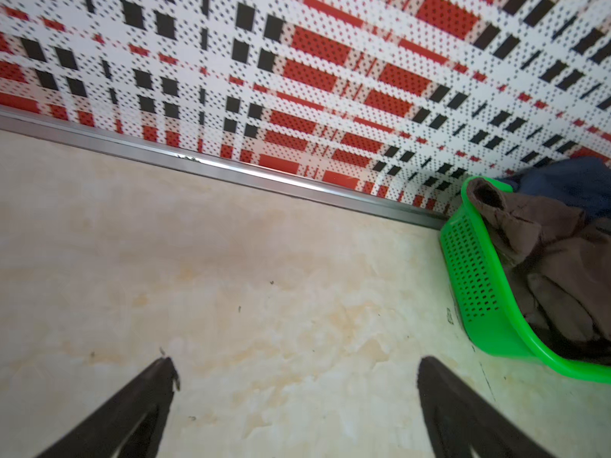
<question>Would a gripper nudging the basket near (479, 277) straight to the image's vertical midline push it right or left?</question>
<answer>Left</answer>
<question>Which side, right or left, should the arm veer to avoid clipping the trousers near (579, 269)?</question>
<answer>Left</answer>
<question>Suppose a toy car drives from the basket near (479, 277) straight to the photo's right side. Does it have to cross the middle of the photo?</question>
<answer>No</answer>
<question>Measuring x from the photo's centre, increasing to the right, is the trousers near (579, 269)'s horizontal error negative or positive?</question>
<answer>Positive</answer>
